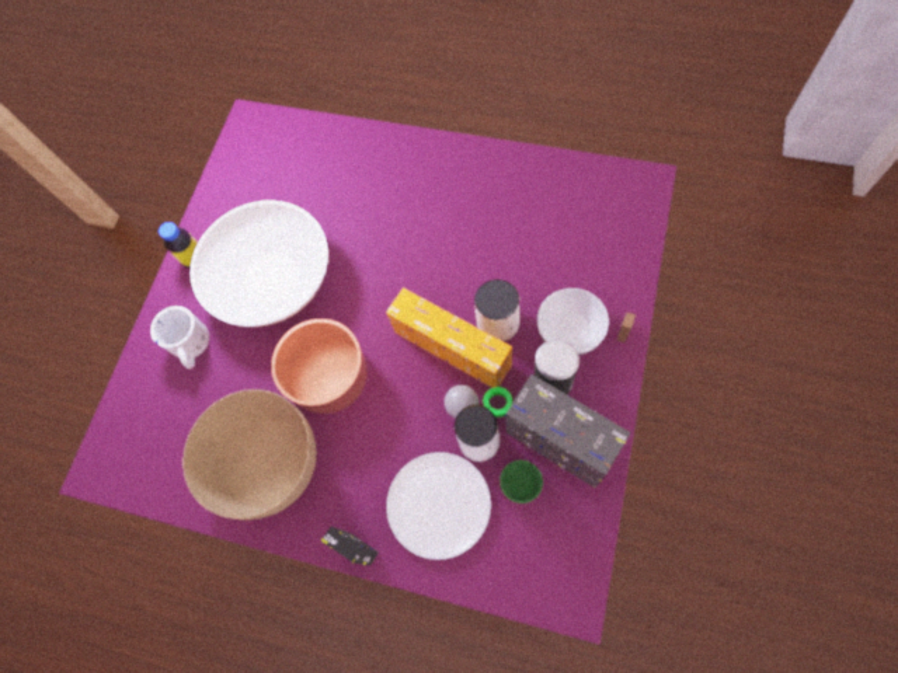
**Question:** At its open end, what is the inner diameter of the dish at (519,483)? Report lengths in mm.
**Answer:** 62mm

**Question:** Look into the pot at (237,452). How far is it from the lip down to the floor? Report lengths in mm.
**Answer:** 100mm

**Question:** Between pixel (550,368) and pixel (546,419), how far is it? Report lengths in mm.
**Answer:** 85mm

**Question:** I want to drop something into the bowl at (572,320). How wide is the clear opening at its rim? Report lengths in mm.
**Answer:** 114mm

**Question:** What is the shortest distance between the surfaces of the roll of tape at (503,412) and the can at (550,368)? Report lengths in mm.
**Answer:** 45mm

